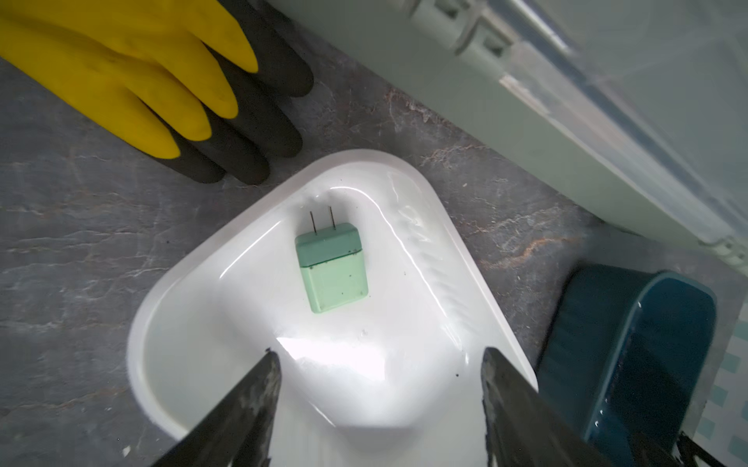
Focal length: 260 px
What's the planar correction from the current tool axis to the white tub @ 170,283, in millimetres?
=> It's 82 millimetres left and 22 millimetres up in the gripper's frame.
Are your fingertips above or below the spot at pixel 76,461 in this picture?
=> The fingertips appear above the spot at pixel 76,461 in the picture.
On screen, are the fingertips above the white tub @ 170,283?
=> No.
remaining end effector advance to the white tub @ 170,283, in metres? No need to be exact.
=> About 0.02 metres.
